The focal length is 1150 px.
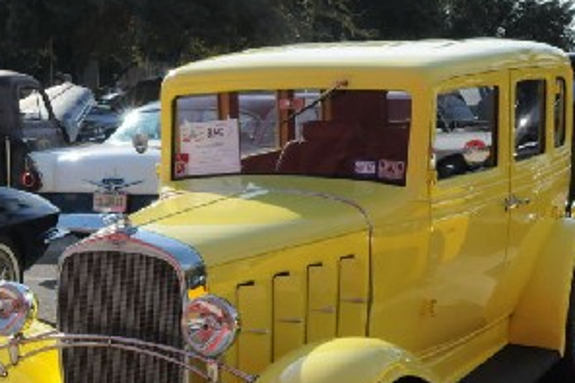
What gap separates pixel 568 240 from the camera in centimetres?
631

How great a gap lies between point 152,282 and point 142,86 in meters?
23.4

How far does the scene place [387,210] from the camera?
186 inches

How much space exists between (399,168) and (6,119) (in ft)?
28.5

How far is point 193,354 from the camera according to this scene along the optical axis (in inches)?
150

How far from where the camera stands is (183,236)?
4.08 meters

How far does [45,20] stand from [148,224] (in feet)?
82.4

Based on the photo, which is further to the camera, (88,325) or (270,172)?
(270,172)

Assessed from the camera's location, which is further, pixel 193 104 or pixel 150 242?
pixel 193 104

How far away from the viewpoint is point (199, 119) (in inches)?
209

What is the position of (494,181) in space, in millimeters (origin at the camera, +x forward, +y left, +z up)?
(5515, -982, 44)

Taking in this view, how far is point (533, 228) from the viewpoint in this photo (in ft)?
20.0

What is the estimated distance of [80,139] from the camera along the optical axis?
61.1 ft

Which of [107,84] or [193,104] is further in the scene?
[107,84]

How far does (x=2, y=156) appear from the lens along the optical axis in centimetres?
1202

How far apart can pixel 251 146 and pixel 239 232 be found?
1060 mm

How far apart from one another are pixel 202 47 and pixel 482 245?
26346 mm

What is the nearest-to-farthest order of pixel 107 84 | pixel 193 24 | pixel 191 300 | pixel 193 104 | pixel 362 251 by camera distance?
1. pixel 191 300
2. pixel 362 251
3. pixel 193 104
4. pixel 193 24
5. pixel 107 84

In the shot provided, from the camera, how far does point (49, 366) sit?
4.60 metres

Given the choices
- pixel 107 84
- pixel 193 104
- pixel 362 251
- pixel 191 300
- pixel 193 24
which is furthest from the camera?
pixel 107 84

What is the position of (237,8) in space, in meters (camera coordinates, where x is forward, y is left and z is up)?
(29.37, 1.26, 4.60)

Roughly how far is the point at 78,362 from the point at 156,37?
25998 mm

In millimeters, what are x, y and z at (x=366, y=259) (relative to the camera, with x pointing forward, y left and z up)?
(4586, -313, -272)
